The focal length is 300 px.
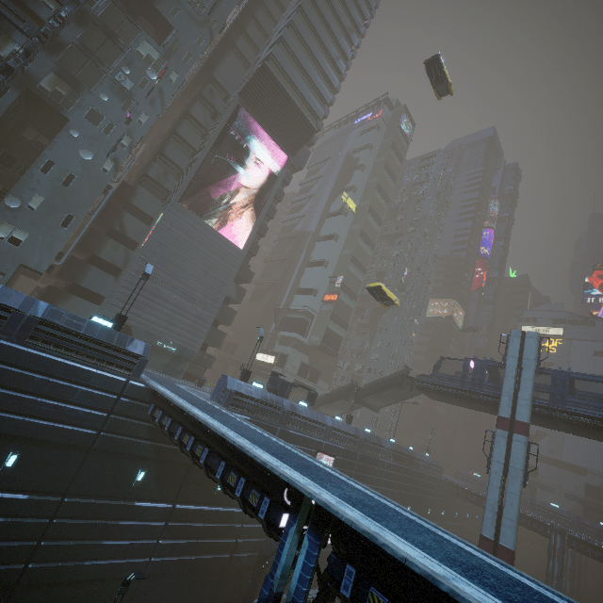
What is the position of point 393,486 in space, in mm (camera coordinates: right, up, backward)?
(10902, -21972, -35781)

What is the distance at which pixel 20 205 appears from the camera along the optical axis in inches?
897

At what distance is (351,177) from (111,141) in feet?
156

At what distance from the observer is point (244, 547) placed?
71.6 ft

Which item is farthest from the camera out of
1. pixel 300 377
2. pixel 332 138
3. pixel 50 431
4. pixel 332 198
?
pixel 332 138

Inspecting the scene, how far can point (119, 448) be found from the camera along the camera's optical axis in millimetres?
16344

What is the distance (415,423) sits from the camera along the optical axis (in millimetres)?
78000

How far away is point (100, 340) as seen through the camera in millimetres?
16156

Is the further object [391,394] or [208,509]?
[391,394]

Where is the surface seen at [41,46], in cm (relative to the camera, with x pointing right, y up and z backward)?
(-1887, 1853, -2192)

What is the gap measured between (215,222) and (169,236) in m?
25.5

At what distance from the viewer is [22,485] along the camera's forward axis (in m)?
13.9

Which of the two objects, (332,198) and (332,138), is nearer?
(332,198)

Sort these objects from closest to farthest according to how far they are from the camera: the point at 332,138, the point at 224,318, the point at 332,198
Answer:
the point at 224,318
the point at 332,198
the point at 332,138

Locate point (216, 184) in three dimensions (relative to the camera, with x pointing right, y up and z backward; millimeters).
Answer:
(-14821, 20389, -52406)

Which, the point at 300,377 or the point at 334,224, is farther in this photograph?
the point at 334,224

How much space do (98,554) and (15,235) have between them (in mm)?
22321

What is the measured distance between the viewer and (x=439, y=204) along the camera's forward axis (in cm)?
7938

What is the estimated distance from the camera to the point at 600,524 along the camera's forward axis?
152ft

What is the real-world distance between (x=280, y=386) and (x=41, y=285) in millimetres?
54829

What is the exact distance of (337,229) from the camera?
5841 centimetres

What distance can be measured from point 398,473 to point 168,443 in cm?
2972

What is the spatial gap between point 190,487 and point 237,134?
172 ft
